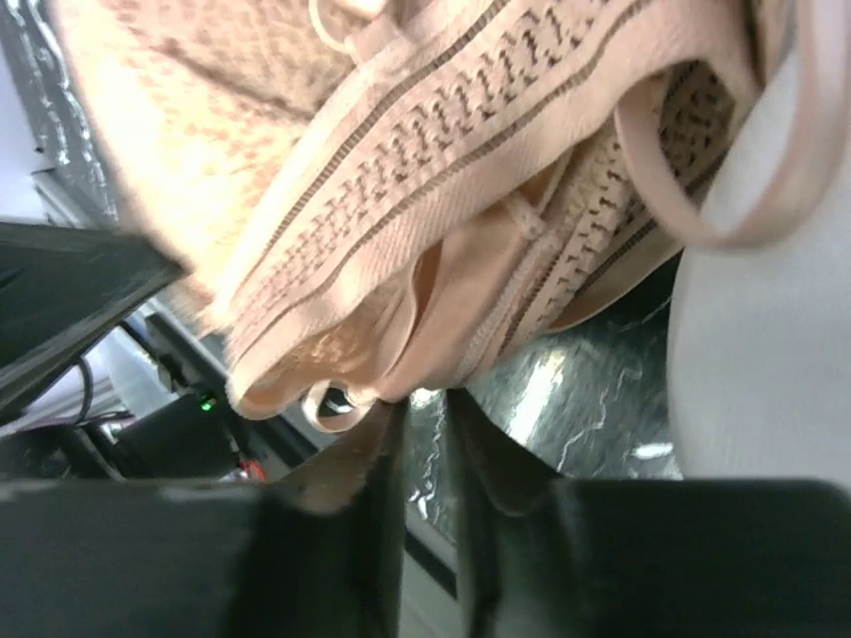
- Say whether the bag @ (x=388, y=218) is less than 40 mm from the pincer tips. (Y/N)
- N.
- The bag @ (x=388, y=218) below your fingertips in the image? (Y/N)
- N.
